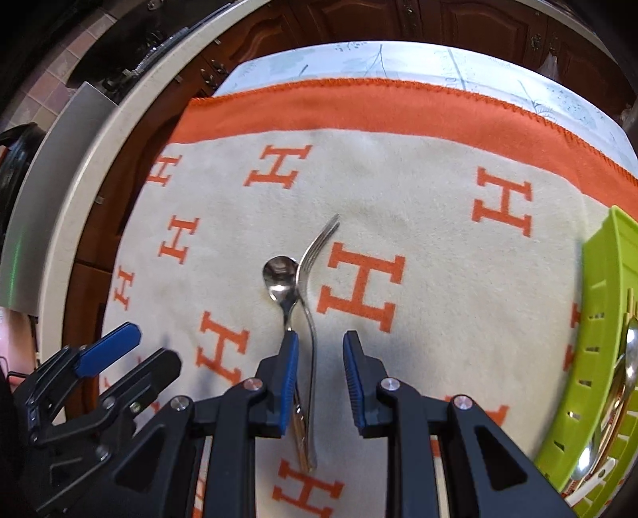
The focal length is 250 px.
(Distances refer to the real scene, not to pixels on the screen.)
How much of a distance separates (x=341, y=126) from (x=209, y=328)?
19.3 centimetres

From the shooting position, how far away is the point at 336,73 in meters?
0.207

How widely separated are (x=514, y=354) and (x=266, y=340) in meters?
0.158

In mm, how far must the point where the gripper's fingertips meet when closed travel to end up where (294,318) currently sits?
28

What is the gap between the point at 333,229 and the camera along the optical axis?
0.512 ft

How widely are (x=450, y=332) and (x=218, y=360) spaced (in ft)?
0.513

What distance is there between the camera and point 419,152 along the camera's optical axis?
15.0cm

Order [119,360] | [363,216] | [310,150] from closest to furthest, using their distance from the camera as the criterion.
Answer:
1. [363,216]
2. [310,150]
3. [119,360]

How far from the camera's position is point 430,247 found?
135 millimetres

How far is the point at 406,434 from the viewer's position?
0.056m

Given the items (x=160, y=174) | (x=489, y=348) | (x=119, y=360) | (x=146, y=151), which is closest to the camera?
(x=489, y=348)

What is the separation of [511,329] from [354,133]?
0.590 ft

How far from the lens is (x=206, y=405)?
0.069m

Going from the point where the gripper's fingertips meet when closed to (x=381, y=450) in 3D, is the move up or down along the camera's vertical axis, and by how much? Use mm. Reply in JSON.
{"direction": "down", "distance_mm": 69}

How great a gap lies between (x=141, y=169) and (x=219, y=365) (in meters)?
0.331

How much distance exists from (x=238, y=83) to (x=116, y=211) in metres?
0.265

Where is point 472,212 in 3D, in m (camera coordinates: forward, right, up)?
(0.131, 0.098, 0.040)

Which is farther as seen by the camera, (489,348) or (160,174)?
(160,174)

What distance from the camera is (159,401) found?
17.0cm

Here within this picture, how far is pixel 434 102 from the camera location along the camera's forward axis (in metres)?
0.156

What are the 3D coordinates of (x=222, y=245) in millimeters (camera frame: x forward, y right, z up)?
(182, -77, 23)

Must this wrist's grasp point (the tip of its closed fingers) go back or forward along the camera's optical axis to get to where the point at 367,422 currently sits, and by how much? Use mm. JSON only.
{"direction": "back", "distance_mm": 61}

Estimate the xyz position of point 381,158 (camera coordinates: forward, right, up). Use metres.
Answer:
(0.158, 0.044, 0.084)

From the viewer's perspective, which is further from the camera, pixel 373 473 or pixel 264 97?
pixel 264 97

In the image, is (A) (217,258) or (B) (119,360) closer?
(A) (217,258)

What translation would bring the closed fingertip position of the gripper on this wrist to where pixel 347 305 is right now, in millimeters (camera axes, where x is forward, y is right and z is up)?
(13, 15, 18)

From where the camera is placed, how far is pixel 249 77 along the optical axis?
261mm
